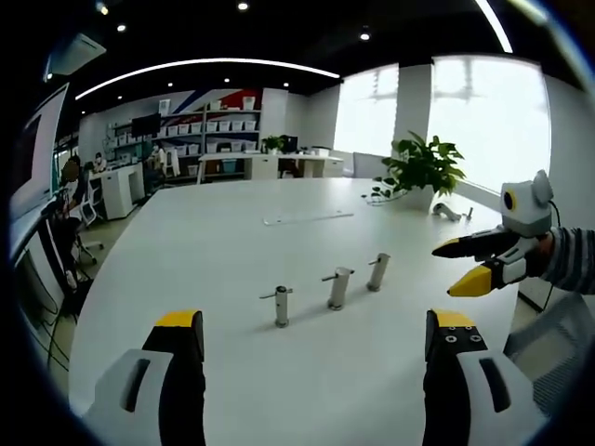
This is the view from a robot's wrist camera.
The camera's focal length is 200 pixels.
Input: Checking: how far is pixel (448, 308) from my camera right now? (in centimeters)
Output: Maybe 26.0 cm.
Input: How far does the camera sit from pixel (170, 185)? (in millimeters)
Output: It's about 3383 mm away.
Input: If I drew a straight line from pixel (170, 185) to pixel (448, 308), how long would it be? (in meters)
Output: They're about 4.592 m apart.
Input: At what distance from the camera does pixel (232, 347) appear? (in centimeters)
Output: 19.1 cm.
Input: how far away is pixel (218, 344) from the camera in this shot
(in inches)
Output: Approximately 7.5 in.
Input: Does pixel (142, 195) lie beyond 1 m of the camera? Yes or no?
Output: yes
